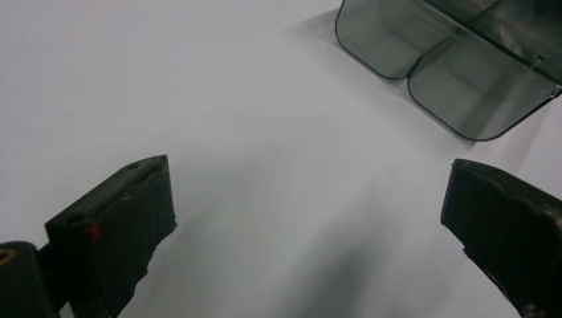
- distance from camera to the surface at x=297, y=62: 0.179 meters.
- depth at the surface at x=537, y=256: 0.061 meters.
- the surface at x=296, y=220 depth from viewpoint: 0.120 meters.
